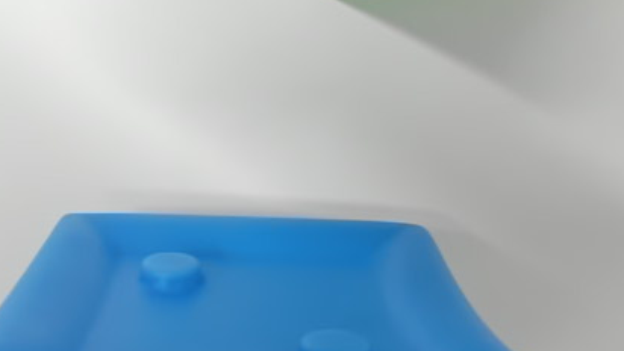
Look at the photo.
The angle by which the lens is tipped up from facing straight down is 14 degrees.
